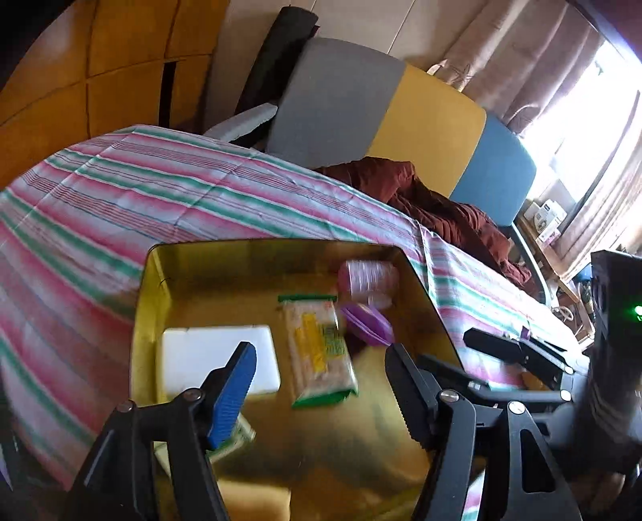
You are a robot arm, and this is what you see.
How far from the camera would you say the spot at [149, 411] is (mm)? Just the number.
65
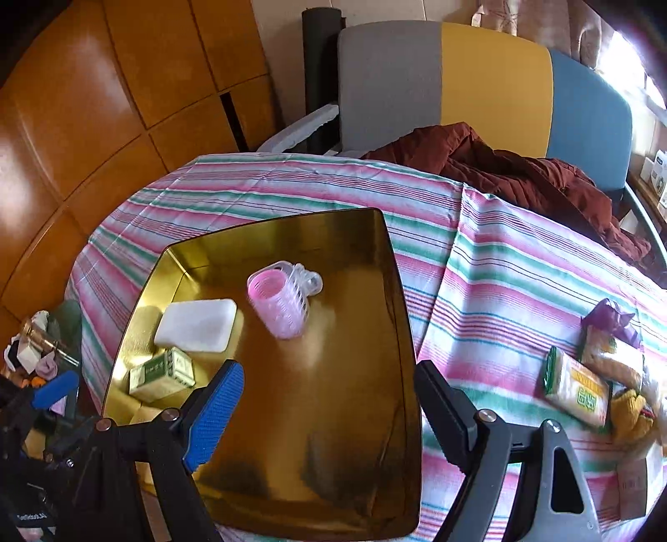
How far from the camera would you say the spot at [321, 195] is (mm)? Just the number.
371
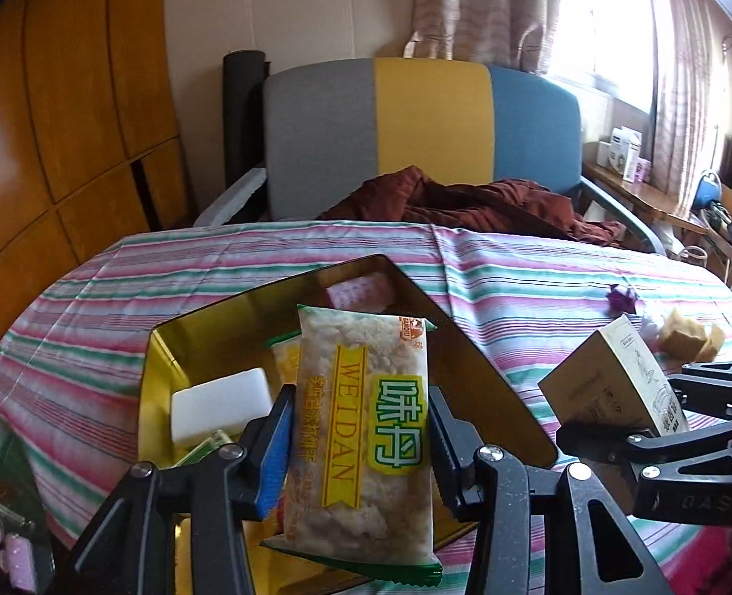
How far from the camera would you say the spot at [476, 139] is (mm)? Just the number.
869
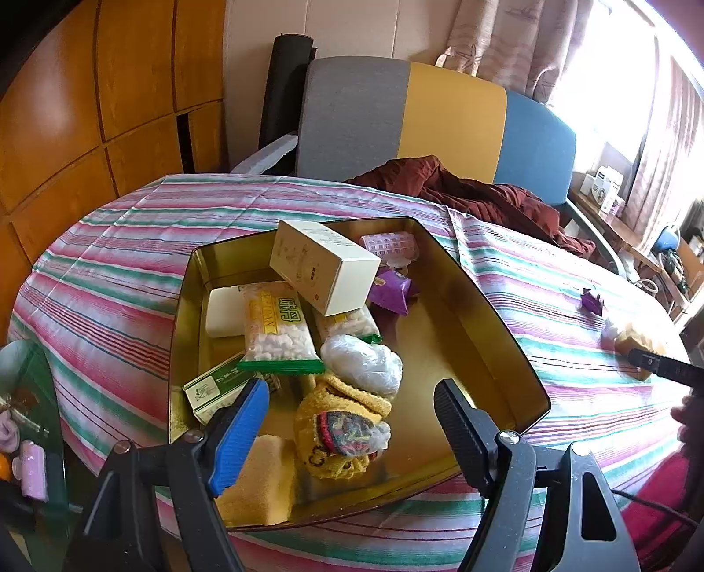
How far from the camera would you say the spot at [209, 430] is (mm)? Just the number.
76
